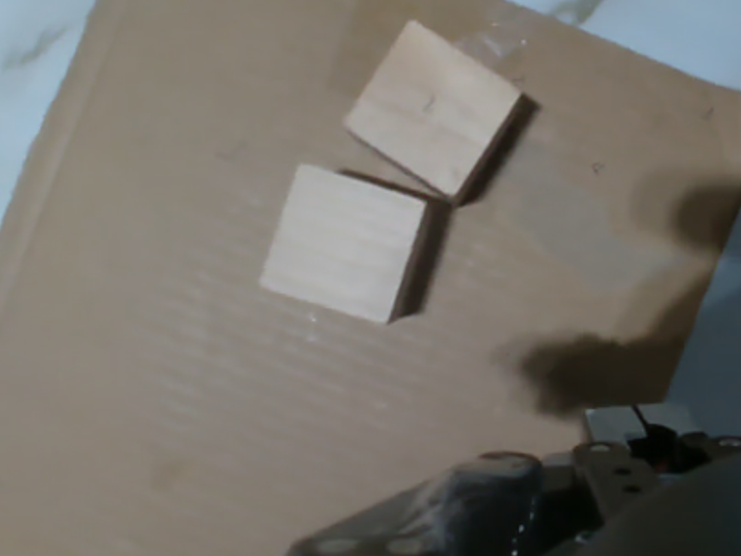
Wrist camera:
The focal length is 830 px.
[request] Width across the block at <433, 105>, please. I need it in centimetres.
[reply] Looks like 5.1 centimetres.
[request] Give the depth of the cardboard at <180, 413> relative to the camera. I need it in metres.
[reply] The depth is 0.354 metres.
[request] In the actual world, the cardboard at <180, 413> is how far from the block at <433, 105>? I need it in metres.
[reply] It comes to 0.173 metres.
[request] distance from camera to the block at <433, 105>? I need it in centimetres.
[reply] I'd estimate 30.5 centimetres.
